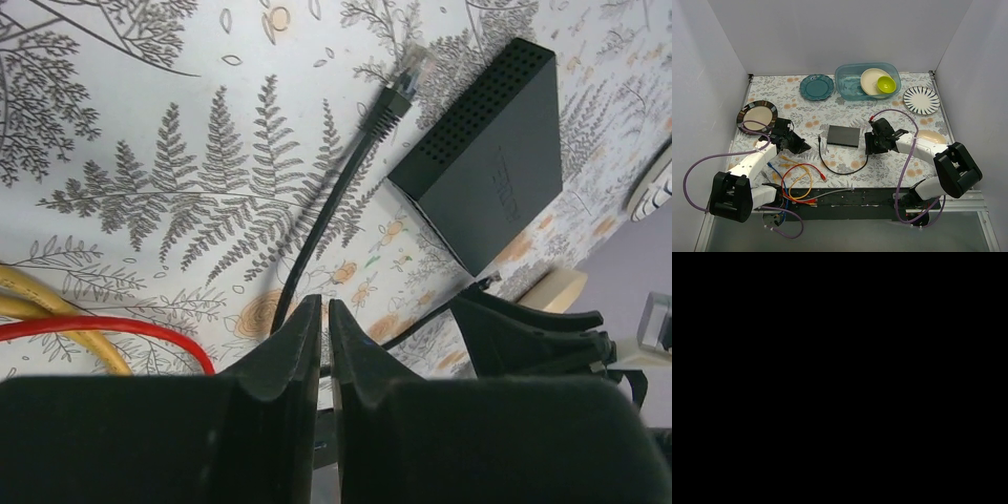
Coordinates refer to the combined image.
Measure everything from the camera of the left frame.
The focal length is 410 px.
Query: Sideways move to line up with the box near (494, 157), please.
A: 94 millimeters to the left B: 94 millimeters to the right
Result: B
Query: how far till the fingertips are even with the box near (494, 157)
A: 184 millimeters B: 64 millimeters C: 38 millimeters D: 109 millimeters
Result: D
